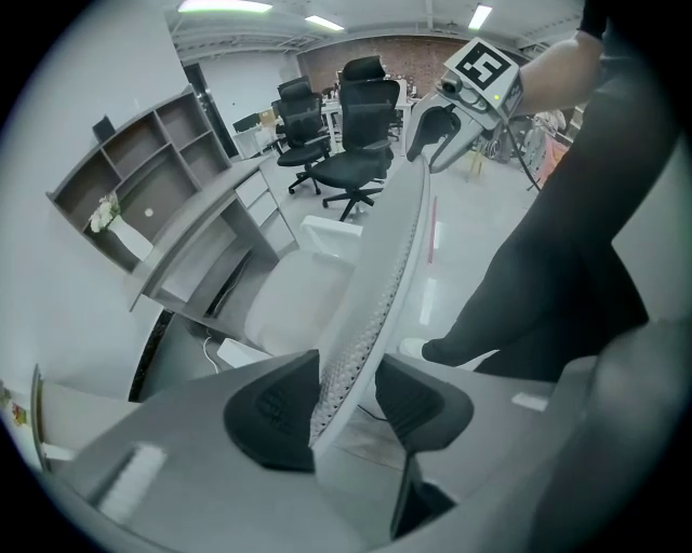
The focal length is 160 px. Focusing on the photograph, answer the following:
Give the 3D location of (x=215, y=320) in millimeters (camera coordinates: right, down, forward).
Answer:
(-950, 321, 978)

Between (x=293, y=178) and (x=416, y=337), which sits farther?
(x=293, y=178)

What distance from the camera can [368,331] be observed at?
9.0 centimetres

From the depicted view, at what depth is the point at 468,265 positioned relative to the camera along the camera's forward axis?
104.8cm

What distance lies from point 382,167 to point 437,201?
31.82 inches

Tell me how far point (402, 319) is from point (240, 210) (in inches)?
44.75

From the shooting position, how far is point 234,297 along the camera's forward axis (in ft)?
3.821

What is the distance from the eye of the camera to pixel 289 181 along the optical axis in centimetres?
203.7

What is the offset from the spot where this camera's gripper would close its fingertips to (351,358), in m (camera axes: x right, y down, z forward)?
(-0.005, -0.008, -0.025)

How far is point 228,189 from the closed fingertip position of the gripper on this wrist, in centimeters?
90.1

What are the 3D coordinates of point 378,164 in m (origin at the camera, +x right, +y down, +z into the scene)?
(0.224, -0.773, 0.986)

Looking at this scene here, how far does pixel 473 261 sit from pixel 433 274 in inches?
14.85

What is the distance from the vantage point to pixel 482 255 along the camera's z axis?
1.072 m

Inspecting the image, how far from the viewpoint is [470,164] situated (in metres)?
1.876

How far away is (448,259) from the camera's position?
1093 millimetres

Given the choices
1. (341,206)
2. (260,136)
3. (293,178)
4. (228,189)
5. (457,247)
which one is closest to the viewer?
(228,189)

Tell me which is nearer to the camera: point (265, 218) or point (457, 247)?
point (265, 218)

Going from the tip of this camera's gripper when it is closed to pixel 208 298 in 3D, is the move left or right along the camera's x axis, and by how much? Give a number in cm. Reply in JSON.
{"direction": "left", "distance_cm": 87.1}

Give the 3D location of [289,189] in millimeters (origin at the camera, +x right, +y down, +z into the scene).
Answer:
(-702, -1067, 1803)

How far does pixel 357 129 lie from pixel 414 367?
1.538 metres

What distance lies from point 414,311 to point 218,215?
1.458 metres

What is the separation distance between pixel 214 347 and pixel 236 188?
913mm

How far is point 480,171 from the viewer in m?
1.739

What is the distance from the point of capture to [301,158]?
1407 millimetres

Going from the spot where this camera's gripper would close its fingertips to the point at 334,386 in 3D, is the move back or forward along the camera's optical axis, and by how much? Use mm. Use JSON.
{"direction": "back", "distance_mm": 30}

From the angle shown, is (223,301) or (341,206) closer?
(223,301)

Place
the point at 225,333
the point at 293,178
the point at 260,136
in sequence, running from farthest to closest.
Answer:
the point at 260,136
the point at 293,178
the point at 225,333
